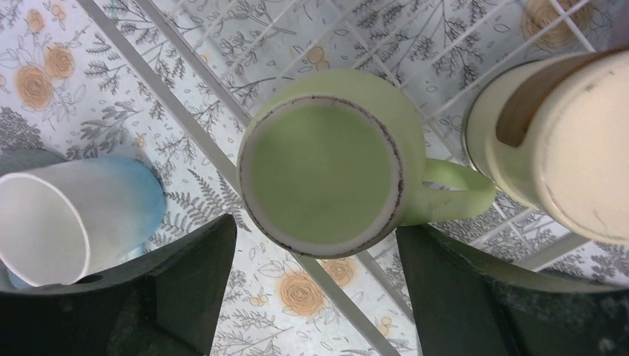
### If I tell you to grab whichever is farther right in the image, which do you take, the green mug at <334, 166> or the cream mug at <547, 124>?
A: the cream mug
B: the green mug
A: the cream mug

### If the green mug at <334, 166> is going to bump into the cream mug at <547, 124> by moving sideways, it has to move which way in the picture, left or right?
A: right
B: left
A: right

